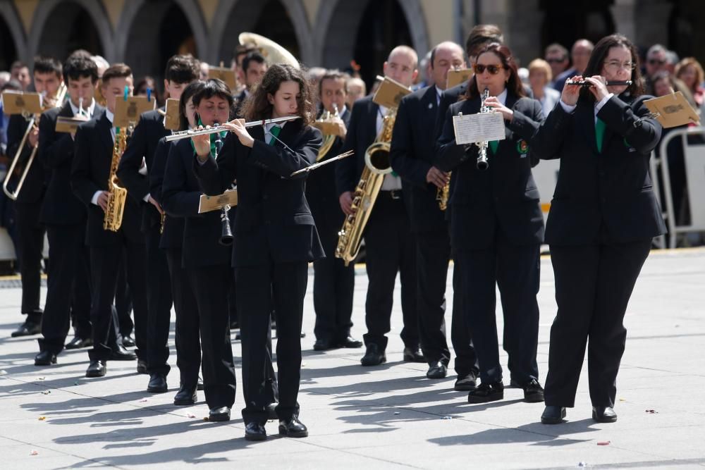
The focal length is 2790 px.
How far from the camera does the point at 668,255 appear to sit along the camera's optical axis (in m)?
30.2

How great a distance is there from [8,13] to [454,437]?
53.1m

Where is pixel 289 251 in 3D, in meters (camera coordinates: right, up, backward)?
(-0.31, -0.08, -13.83)

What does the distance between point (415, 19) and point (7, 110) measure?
2285 cm

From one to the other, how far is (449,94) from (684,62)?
15.2 m

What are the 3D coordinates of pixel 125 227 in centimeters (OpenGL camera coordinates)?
(-151, 5, -1867)

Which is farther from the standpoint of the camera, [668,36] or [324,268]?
[668,36]

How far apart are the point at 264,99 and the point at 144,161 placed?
3.84 meters

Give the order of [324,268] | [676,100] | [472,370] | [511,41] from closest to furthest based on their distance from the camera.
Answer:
[676,100], [472,370], [324,268], [511,41]

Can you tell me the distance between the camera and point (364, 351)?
20109 mm

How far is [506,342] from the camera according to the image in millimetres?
16484

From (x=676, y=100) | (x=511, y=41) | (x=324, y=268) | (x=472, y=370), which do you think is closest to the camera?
(x=676, y=100)

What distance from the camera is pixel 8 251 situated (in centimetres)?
3058

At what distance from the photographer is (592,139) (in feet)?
46.4

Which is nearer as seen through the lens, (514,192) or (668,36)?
(514,192)

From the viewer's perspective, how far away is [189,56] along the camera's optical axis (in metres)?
17.6

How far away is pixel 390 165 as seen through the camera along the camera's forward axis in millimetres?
18641

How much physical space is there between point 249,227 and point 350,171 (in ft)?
20.0

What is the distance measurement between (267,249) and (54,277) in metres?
6.07

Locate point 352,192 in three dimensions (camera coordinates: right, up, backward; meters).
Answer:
(0.00, 0.30, -19.84)

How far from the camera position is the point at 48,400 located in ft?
54.7

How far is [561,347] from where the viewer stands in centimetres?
1445

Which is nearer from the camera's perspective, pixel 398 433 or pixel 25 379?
pixel 398 433
